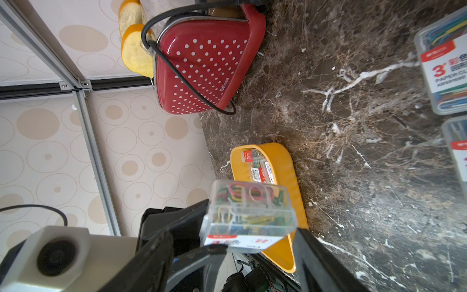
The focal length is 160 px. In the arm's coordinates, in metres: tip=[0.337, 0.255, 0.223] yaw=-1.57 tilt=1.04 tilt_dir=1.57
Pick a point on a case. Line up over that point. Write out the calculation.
Case: pixel (247, 214)
Spot straight below the gripper: (239, 235)
Offset right in the picture ≈ 0.001 m
Offset up in the picture ≈ 0.015 m
Picture right, in the arm's axes = (cos(yaw), sin(yaw)) = (cos(-1.57), sin(-1.57)) = (0.001, -1.000)
Picture up, in the arm's axes = (-sin(yaw), cos(yaw)) = (1.000, 0.001)
Move = offset right × picture right + offset up × picture up = 0.001 × (0.001, -1.000) + 0.015 × (1.000, 0.001) = (0.015, -0.001) m
Target = tip + move = (0.337, 0.255) + (0.015, -0.001) = (0.352, 0.254) m
Distance to move = √(0.015² + (-0.001)²) = 0.015 m
Already lined up (within 0.02 m)? 0.015 < 0.02, so yes
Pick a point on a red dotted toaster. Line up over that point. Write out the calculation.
Red dotted toaster: pixel (207, 68)
Spot straight below the gripper: (239, 235)
Offset right in the picture ≈ -0.264 m
Offset up in the picture ≈ 0.072 m
Picture right, in the arm's axes = (cos(yaw), sin(yaw)) = (cos(-1.57), sin(-1.57)) = (0.001, -1.000)
Picture up, in the arm's axes = (-sin(yaw), cos(yaw)) = (1.000, 0.001)
Move = offset right × picture right + offset up × picture up = -0.264 × (0.001, -1.000) + 0.072 × (1.000, 0.001) = (0.072, 0.264) m
Target = tip + move = (0.337, 0.255) + (0.072, 0.264) = (0.409, 0.519) m
Distance to move = √(0.072² + 0.264²) = 0.274 m
Already lined up (within 0.02 m)? 0.274 ≥ 0.02, so no
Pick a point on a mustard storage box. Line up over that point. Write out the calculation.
Mustard storage box: pixel (285, 162)
Spot straight below the gripper: (239, 235)
Offset right in the picture ≈ -0.122 m (as if seen from straight overhead; perspective puts the point's pixel right of the landing spot)
Offset up in the picture ≈ -0.074 m (as if seen from straight overhead; perspective puts the point's pixel above the landing spot)
Picture right, in the arm's axes = (cos(yaw), sin(yaw)) = (cos(-1.57), sin(-1.57)) = (0.001, -1.000)
Picture up, in the arm's axes = (-sin(yaw), cos(yaw)) = (1.000, 0.001)
Move = offset right × picture right + offset up × picture up = -0.122 × (0.001, -1.000) + (-0.074) × (1.000, 0.001) = (-0.074, 0.122) m
Target = tip + move = (0.337, 0.255) + (-0.074, 0.122) = (0.263, 0.377) m
Distance to move = √((-0.074)² + 0.122²) = 0.143 m
Already lined up (within 0.02 m)? 0.143 ≥ 0.02, so no
